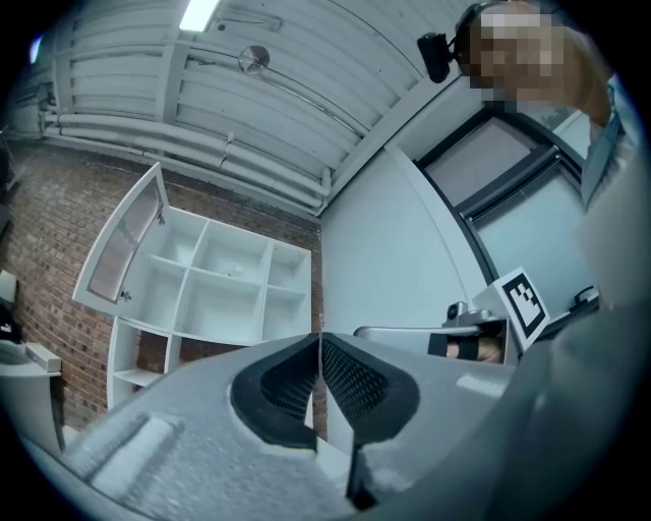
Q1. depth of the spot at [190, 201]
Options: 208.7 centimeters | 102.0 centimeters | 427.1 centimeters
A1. 102.0 centimeters

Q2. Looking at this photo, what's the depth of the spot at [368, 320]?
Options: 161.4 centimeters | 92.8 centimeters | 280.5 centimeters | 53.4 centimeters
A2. 92.8 centimeters

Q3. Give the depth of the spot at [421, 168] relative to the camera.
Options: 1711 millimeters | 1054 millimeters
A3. 1054 millimeters

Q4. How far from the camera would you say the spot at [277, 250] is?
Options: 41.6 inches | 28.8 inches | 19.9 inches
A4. 41.6 inches

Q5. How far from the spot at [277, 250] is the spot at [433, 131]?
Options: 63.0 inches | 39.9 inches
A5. 63.0 inches

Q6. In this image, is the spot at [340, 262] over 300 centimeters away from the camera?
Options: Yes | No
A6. No

